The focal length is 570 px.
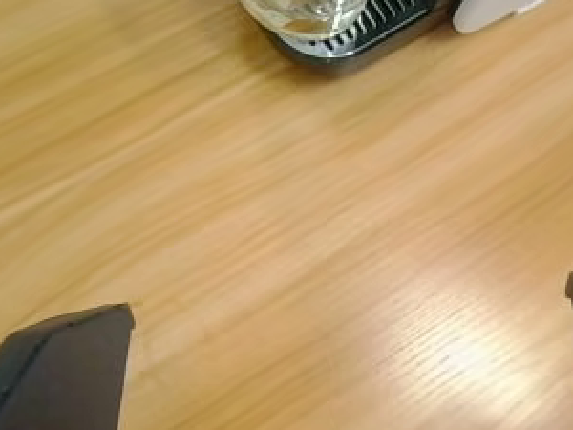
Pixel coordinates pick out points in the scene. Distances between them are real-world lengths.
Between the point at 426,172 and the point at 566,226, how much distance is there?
0.083 m

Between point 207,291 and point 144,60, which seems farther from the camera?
point 144,60

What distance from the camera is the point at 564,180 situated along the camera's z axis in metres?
0.311

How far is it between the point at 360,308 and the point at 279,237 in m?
0.052

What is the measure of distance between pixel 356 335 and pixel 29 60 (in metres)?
0.197

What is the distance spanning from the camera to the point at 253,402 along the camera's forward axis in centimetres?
25.5

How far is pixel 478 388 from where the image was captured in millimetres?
269

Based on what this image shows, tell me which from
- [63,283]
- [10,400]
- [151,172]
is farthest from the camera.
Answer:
[151,172]

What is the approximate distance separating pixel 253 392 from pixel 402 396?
0.240 ft

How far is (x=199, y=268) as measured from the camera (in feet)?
0.894

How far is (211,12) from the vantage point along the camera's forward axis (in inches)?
12.36

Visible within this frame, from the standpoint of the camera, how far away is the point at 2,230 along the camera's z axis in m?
0.268

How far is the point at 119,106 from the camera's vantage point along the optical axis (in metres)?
0.293

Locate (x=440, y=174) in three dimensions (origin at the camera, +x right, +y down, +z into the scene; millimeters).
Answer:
(81, -21, 303)

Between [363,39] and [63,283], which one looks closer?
[63,283]

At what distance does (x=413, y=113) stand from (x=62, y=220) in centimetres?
18.1

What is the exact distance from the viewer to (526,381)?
10.75 inches

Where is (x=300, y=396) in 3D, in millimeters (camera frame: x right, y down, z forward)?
(6, 85, 259)

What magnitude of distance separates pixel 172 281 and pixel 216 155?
65mm

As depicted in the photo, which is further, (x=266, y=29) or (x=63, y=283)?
(x=266, y=29)

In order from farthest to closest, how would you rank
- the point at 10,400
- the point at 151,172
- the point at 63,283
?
the point at 151,172
the point at 63,283
the point at 10,400

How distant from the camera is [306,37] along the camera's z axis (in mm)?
286

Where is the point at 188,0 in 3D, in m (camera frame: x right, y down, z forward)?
(-0.047, -0.101, 0.314)
